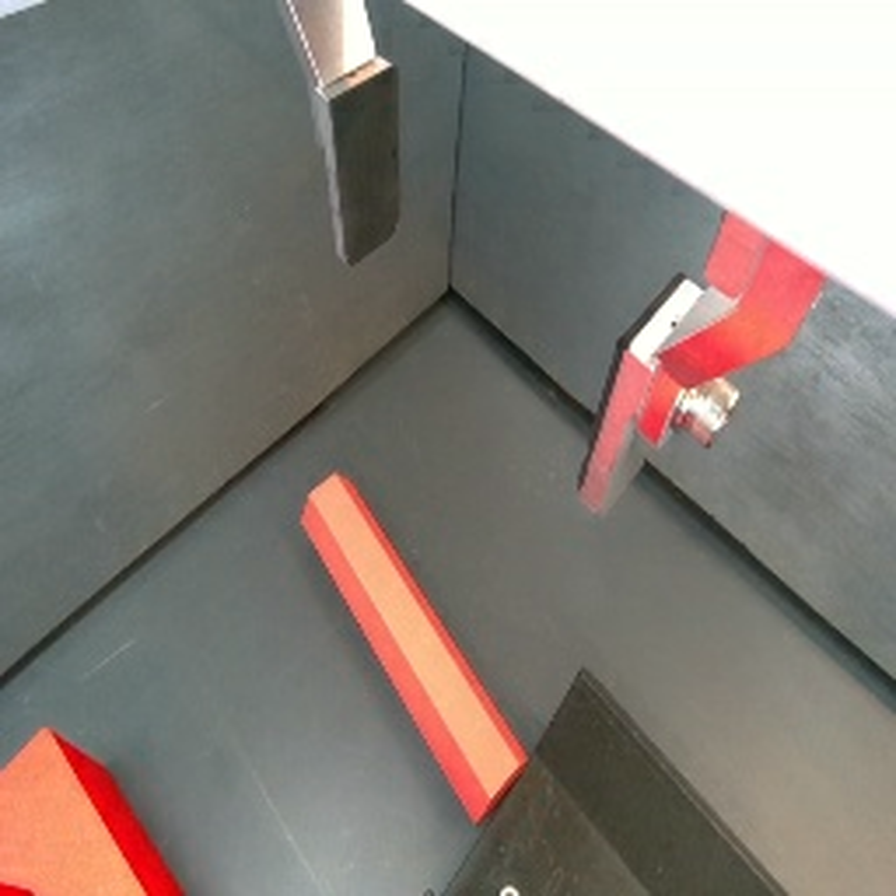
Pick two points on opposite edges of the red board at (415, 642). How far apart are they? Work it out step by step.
True size ≈ 3.2 cm
Edge pixels: (382, 662), (442, 626)
Apparent size = sqrt((442 - 382)^2 + (662 - 626)^2) = 70 px
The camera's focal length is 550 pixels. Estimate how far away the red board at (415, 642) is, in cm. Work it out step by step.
Depth = focal length * true size / apparent size = 550 * 3.2 / 70 = 25.1 cm
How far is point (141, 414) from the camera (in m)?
0.30
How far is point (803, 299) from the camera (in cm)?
8.8
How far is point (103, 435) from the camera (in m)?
0.29
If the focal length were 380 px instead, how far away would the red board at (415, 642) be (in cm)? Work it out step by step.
Depth = focal length * true size / apparent size = 380 * 3.2 / 70 = 17.4 cm
